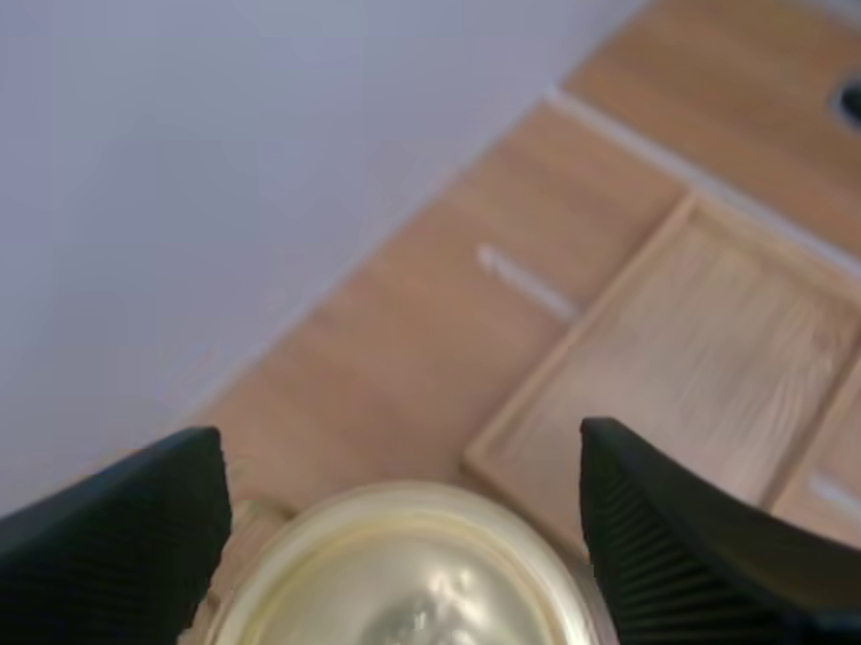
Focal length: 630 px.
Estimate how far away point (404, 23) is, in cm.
32.0
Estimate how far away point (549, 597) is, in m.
0.274
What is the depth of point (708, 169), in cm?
49.5
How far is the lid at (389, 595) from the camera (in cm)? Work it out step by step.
Physical size ≈ 14.8 cm
Edges: (235, 595), (578, 595)
Apparent size = 578 − 235 = 343 px
Distance from the camera = focal length × physical size ÷ apparent size = 630 × 14.8 ÷ 343 = 27.2 cm
